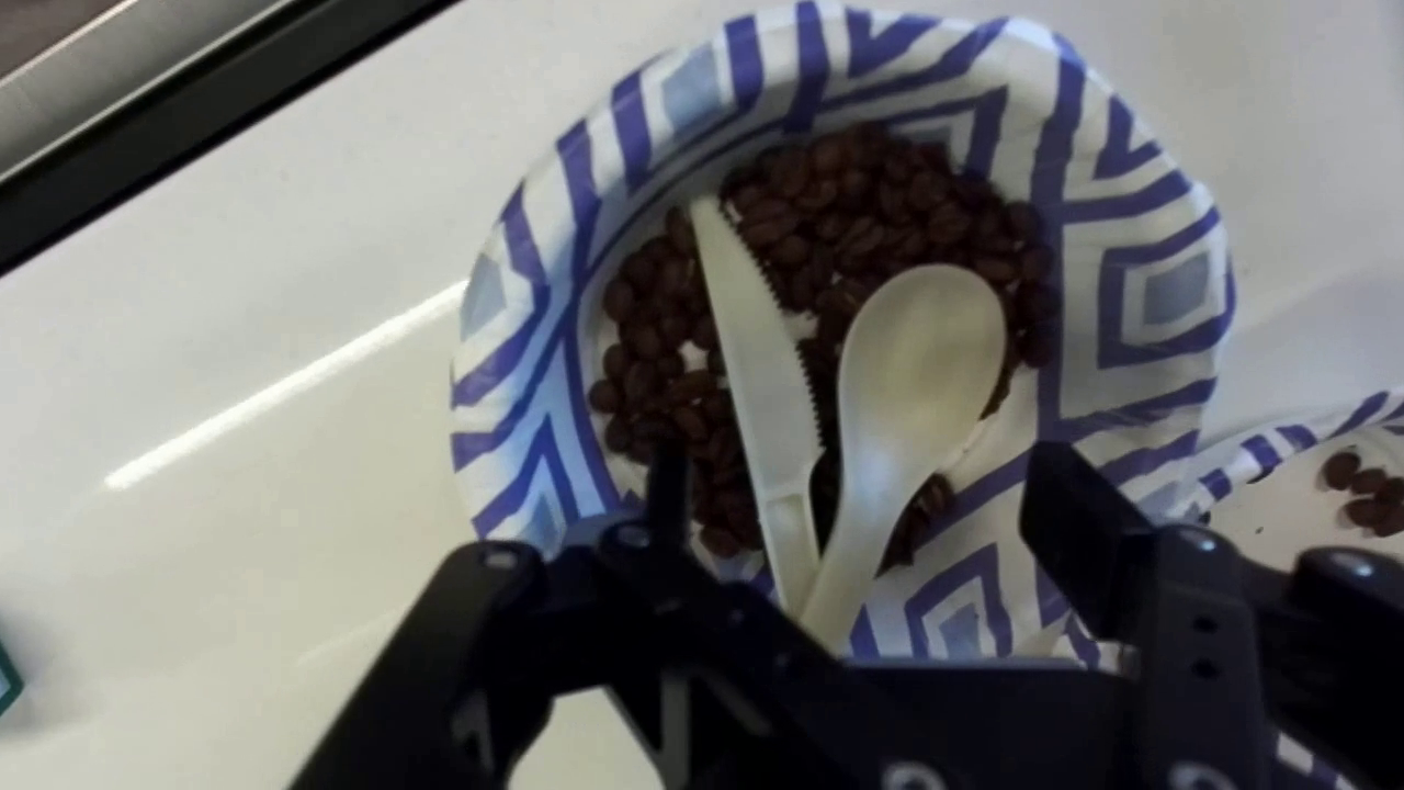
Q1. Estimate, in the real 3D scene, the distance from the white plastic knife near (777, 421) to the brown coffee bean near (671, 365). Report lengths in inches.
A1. about 1 inch

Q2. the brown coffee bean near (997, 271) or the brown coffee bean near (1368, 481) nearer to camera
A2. the brown coffee bean near (997, 271)

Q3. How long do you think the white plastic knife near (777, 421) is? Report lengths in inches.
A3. about 3 inches

